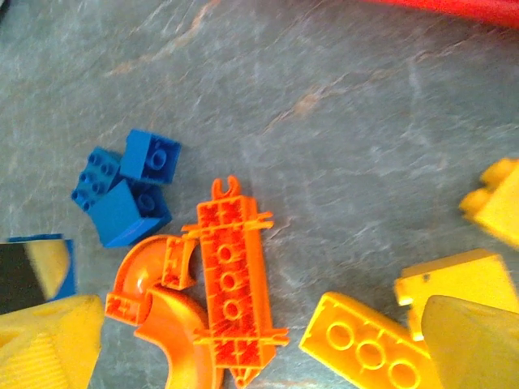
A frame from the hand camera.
**Would the yellow brick at (365, 348) survive a crop that discards everything to the right of the gripper?
A: no B: yes**
A

**Would moving the gripper left in the camera's view bring it closer to the yellow brick at (365, 348)?
A: yes B: no**
B

